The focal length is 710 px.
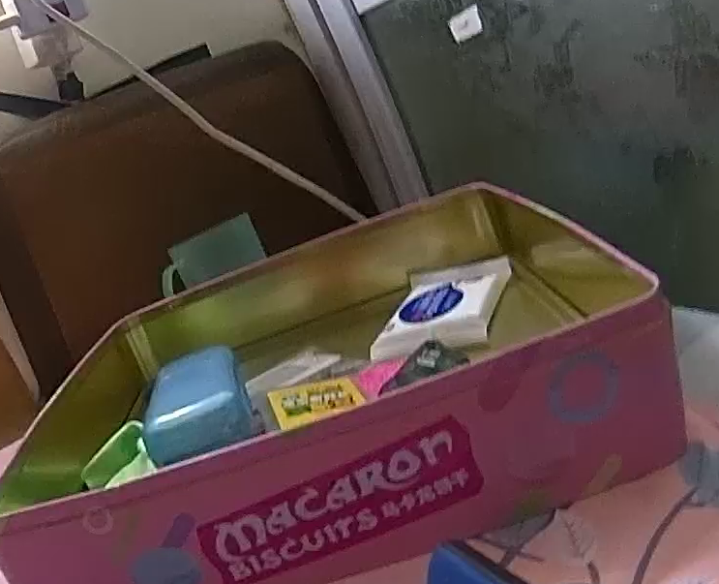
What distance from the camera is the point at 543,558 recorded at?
241 mm

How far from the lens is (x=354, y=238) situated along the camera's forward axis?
54.6 cm

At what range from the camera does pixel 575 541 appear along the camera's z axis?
245 mm

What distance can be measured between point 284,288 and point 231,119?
20.8 centimetres

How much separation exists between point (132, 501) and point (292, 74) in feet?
1.798

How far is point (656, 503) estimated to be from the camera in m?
0.250

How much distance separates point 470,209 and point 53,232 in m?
0.352

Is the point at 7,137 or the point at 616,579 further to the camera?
the point at 7,137

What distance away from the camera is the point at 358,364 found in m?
0.428

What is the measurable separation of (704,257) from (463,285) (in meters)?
0.175

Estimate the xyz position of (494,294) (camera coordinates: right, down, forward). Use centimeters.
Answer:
(9.1, 0.1, 47.7)

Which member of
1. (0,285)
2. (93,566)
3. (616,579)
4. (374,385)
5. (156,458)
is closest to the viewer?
(616,579)

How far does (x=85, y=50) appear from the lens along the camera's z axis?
61.6 centimetres

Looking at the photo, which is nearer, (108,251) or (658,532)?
(658,532)

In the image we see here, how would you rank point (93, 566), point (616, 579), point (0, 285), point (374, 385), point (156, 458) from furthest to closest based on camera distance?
point (0, 285)
point (374, 385)
point (156, 458)
point (93, 566)
point (616, 579)

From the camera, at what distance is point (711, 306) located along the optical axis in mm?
468

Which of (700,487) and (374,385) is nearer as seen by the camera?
(700,487)

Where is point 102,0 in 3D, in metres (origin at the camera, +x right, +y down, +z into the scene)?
(-0.232, -0.287, 0.625)

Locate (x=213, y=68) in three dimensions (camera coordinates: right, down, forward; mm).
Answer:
(-132, -218, 666)

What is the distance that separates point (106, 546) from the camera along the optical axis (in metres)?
0.255

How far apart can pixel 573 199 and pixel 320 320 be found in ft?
0.729

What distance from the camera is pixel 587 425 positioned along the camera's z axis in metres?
0.258

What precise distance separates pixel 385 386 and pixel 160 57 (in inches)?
17.71
